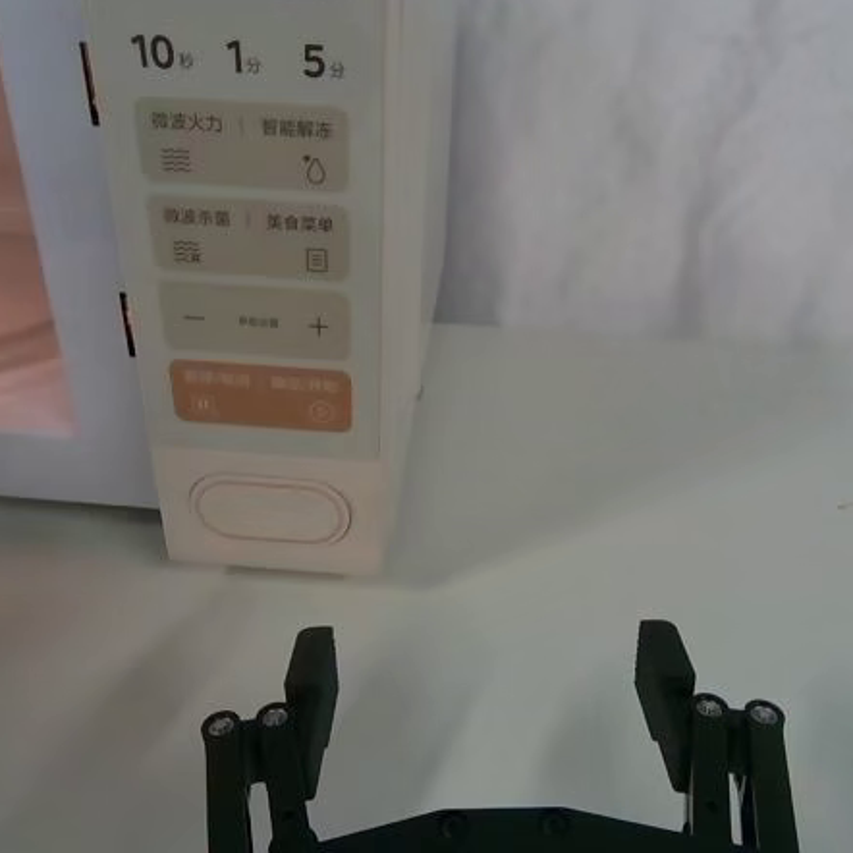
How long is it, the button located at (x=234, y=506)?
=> 5.6 cm
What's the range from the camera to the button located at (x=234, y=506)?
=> 26.6 cm
